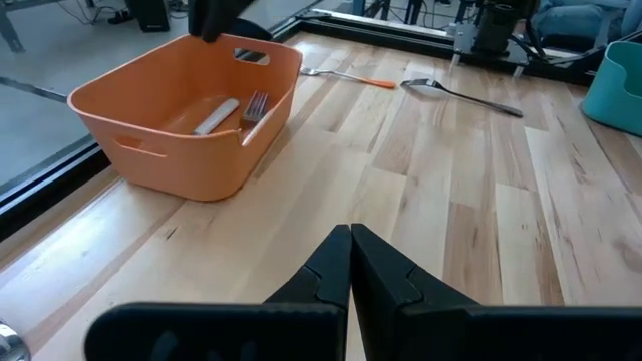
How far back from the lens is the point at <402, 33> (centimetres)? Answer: 66 cm.
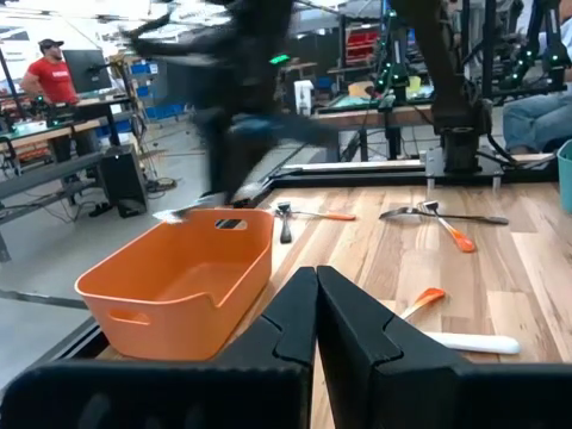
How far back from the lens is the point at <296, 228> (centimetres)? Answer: 62 cm.
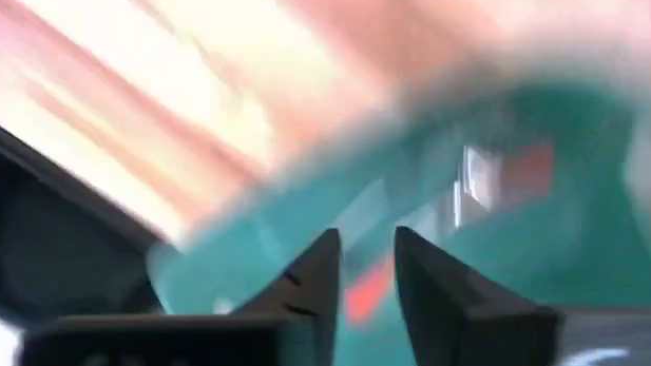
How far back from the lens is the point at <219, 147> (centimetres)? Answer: 22 cm.
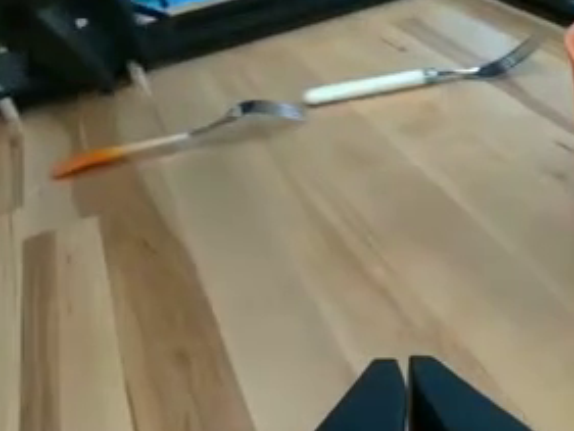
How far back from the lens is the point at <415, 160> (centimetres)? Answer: 39 cm.
